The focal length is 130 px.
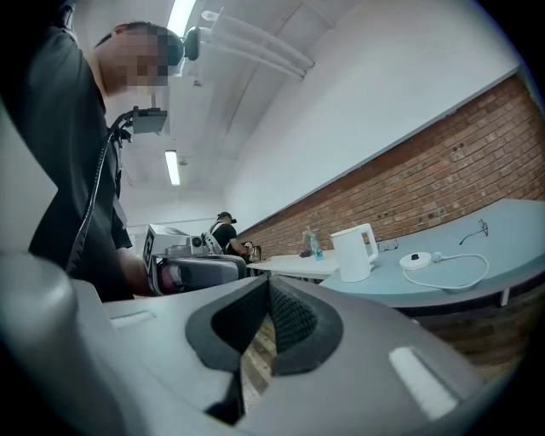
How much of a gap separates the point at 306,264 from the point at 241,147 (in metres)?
2.655

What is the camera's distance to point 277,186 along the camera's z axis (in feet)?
5.957

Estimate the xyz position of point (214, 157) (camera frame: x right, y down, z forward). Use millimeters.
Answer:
(-1330, -1289, 2697)

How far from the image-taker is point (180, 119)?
4.798ft

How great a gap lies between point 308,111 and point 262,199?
145.3 centimetres

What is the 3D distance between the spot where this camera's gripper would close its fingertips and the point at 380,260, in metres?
0.764

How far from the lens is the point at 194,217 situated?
11.608 ft

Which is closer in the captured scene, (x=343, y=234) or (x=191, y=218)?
(x=343, y=234)

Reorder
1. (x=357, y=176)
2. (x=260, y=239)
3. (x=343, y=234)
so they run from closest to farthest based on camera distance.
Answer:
(x=343, y=234) → (x=357, y=176) → (x=260, y=239)

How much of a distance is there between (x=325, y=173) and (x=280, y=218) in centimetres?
105.6

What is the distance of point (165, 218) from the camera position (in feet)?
10.157

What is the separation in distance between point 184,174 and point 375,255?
388.1 cm

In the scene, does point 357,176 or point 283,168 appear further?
point 283,168

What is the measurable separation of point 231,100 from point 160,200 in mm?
3375

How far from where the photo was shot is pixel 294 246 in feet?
5.907

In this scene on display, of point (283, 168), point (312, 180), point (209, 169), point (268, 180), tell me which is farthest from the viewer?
point (209, 169)

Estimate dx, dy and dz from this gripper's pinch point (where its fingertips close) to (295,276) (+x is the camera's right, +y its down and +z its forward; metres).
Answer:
(0.193, 0.447, 0.848)

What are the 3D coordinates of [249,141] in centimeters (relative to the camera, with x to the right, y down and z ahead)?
(-44.3, -146.8, 240.8)

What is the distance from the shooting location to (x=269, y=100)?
66.64 inches

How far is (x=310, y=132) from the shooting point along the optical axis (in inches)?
48.41

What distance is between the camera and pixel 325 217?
1.342m

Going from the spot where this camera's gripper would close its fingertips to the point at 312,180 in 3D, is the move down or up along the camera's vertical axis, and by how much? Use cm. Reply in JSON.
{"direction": "up", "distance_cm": 40.0}

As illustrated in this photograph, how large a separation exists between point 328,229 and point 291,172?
31.94 inches

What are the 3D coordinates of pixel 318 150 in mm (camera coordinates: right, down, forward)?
(473, -646, 1192)

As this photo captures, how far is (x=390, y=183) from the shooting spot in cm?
78.3

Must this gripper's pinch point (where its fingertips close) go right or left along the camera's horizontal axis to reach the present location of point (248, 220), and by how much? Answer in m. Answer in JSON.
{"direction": "left", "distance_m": 0.499}

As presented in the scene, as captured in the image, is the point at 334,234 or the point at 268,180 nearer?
the point at 334,234
